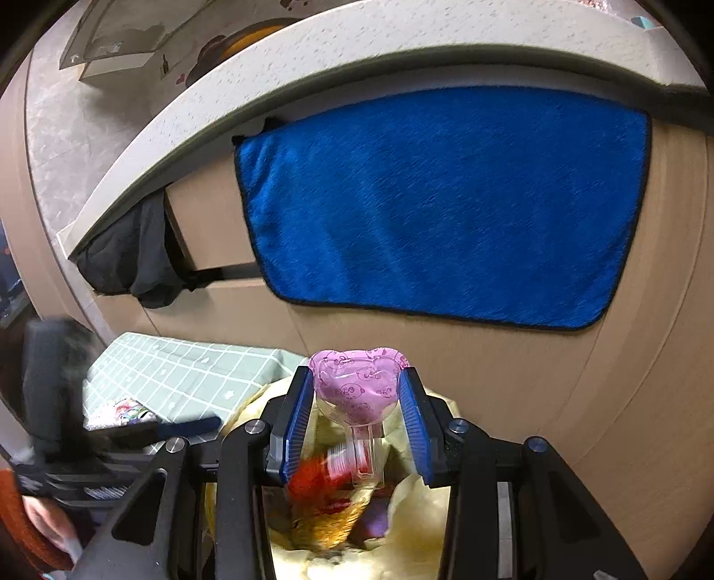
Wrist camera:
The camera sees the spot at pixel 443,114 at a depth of 6 inches.
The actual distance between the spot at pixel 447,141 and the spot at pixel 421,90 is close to 2 inches.
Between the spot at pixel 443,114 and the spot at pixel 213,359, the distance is 17 inches.
